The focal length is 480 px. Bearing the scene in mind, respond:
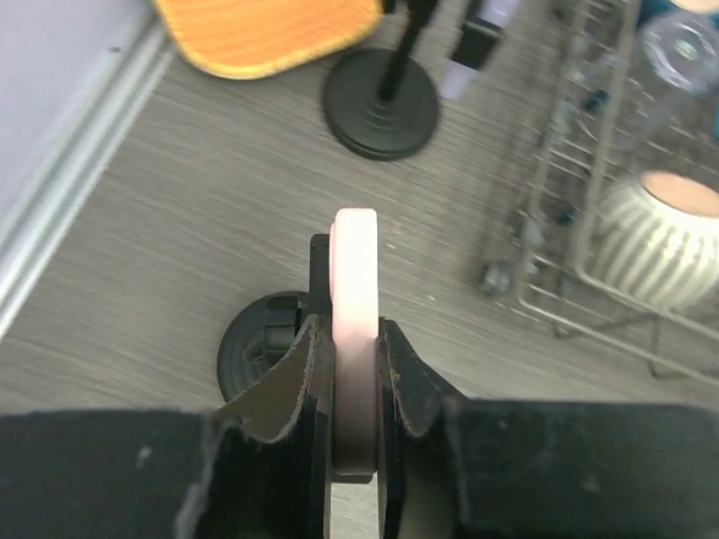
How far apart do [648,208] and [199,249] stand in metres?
0.330

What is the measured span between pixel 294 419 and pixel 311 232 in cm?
34.5

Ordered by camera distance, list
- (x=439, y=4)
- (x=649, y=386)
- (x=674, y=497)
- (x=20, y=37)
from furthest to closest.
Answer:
(x=649, y=386) > (x=20, y=37) > (x=439, y=4) > (x=674, y=497)

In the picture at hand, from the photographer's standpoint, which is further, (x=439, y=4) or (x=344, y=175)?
(x=344, y=175)

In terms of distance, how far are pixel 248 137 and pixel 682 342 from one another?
43.7 cm

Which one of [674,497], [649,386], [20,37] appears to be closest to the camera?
[674,497]

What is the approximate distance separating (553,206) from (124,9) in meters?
0.443

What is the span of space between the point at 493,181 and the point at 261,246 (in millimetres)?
221

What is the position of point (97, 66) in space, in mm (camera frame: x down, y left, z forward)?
(-188, 243, 443)

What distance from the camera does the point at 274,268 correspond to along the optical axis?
393mm

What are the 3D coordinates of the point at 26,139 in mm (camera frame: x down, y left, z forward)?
(-108, 275, 395)

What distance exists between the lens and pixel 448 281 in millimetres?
416

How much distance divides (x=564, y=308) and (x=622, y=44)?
21.9 cm

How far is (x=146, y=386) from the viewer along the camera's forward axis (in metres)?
0.355

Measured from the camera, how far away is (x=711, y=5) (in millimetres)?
386

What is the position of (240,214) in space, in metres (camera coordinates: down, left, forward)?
(-0.045, 0.098, 0.399)

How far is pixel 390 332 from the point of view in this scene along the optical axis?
0.403ft

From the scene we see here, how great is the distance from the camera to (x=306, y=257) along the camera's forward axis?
1.313 ft

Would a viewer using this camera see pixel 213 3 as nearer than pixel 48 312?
No

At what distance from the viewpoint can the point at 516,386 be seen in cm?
40.2

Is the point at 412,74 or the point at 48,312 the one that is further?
the point at 412,74

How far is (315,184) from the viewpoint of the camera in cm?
41.7

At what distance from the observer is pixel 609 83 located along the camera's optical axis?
0.392m
